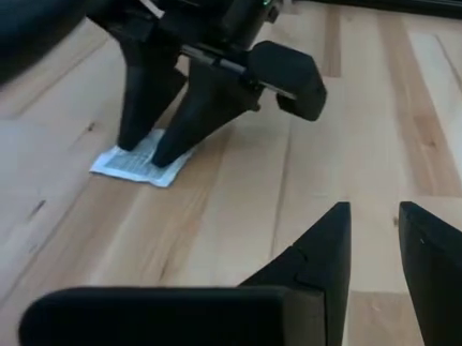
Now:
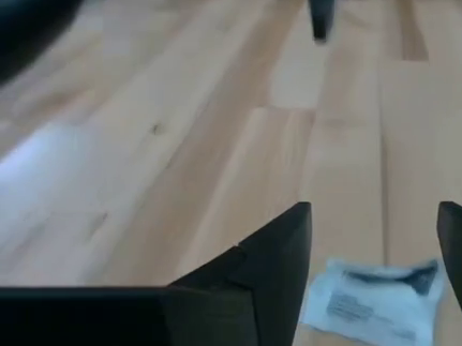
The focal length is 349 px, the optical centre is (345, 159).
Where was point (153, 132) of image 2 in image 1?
[90, 129]
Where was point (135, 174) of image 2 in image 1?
[73, 168]
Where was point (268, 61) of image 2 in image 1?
hidden
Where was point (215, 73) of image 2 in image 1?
hidden
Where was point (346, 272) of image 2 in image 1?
hidden
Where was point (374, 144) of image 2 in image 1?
[281, 149]
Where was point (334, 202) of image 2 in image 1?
[241, 195]
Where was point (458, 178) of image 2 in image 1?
[341, 178]
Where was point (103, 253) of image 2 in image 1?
[44, 232]
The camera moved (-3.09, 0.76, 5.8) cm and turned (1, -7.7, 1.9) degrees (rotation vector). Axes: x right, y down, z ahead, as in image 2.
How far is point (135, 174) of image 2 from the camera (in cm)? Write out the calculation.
Same point in image 1: (73, 168)
Lens distortion: small
Without the rotation = (73, 168) rotated by (-1, 7.7, -1.9) degrees = (142, 181)
Shift in x = 142 - 135 = 7 px, too small to triangulate
Depth by eye ~ 19.5 cm
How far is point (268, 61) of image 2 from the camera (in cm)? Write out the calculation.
Same point in image 1: hidden, so can't triangulate
Depth by eye ~ 29.8 cm
